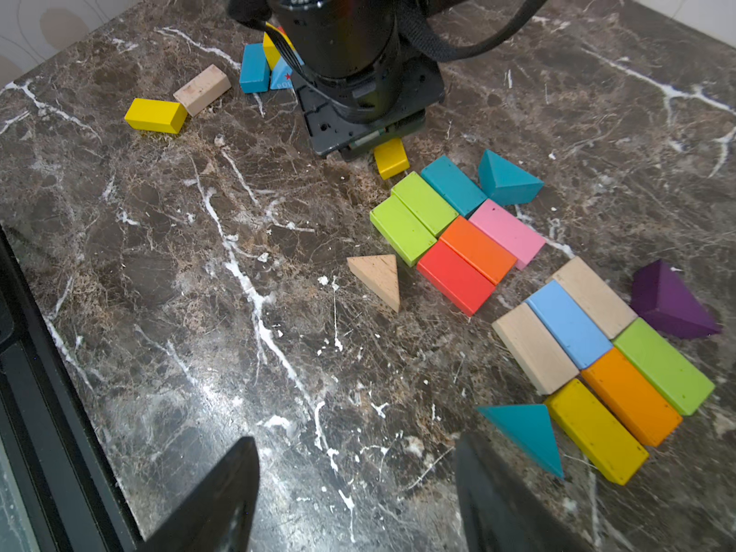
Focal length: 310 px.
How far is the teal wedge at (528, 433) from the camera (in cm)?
20.0
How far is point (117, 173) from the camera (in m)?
0.35
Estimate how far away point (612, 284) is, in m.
0.26
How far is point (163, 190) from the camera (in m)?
0.33
